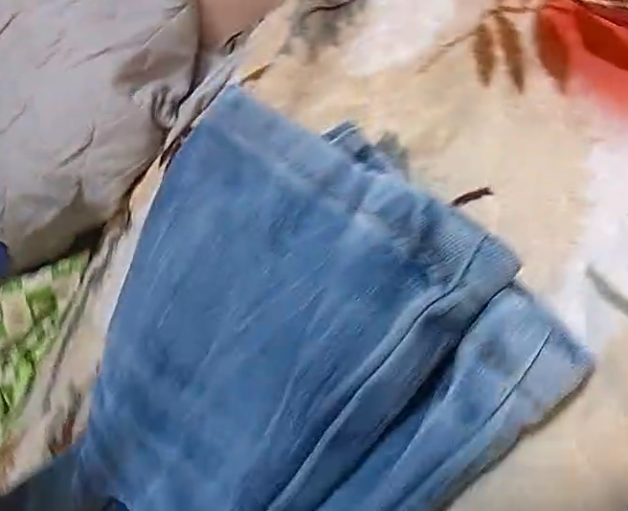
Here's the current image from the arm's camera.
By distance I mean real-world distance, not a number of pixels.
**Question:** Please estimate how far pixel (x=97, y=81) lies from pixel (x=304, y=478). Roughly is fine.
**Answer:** 482 mm

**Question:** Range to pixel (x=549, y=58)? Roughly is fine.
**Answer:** 184 mm

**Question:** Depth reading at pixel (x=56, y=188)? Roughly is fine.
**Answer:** 540 mm

